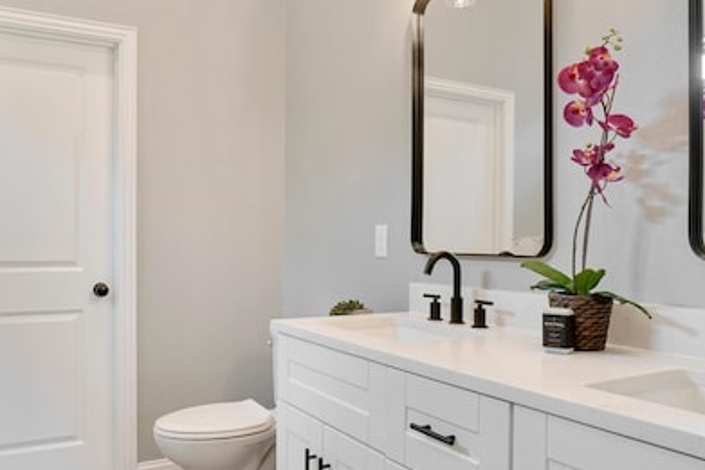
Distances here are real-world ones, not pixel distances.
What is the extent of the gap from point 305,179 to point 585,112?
5.45ft

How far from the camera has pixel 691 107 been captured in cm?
137

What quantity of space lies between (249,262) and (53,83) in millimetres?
1210

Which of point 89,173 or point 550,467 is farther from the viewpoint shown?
point 89,173

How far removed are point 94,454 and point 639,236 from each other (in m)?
2.47

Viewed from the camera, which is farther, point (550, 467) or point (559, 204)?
point (559, 204)

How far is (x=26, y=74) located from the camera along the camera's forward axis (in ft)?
8.76

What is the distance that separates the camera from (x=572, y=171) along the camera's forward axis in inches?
65.0

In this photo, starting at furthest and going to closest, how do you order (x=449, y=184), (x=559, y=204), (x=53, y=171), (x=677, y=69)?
(x=53, y=171), (x=449, y=184), (x=559, y=204), (x=677, y=69)

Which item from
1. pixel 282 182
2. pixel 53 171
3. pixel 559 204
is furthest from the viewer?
pixel 282 182

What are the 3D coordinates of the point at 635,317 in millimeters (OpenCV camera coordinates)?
(652, 192, 1468)

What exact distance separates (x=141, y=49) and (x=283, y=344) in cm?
171

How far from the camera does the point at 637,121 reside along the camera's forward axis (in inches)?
58.3

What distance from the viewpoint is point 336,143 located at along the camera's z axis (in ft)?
9.04

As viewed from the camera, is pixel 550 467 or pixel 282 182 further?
pixel 282 182

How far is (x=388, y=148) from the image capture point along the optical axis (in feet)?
7.86

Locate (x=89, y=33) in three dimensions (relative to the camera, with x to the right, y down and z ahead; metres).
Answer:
(-1.17, -0.90, 2.74)

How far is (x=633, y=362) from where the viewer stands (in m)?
1.31

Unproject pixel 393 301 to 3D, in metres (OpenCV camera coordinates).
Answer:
(0.15, 0.25, 2.33)

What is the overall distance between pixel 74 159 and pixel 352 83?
129 centimetres

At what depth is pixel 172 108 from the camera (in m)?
2.93

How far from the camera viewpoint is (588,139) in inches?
63.2

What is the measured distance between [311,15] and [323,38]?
20cm
